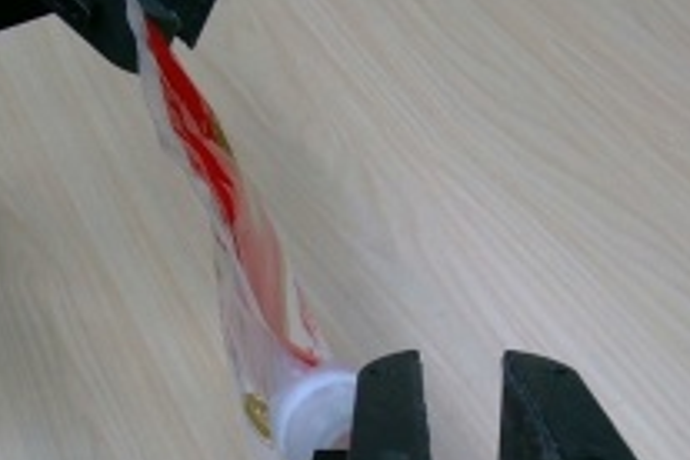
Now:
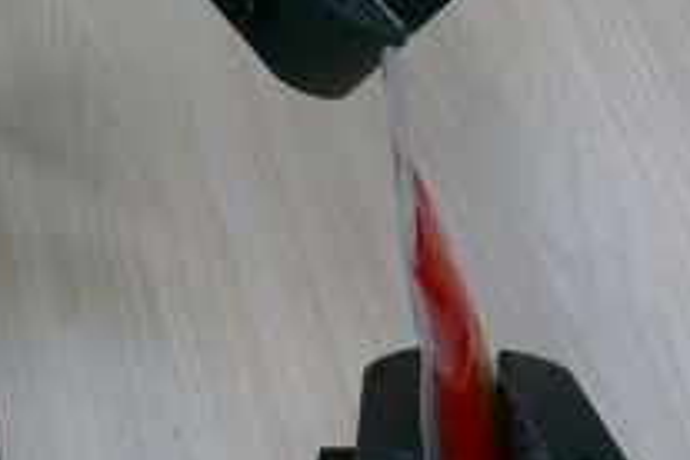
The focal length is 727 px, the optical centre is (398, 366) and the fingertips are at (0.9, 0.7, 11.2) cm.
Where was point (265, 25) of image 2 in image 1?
[99, 26]
